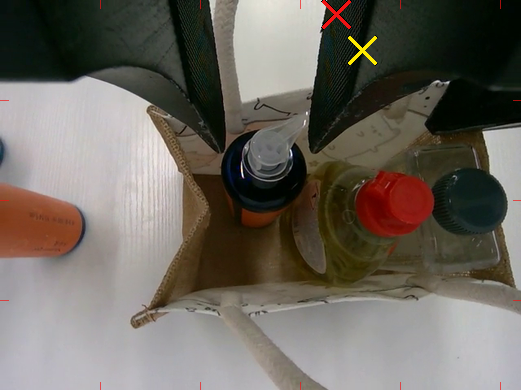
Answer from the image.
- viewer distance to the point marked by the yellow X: 6.6 centimetres
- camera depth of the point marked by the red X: 9.0 centimetres
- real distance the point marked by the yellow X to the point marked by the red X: 3.2 centimetres
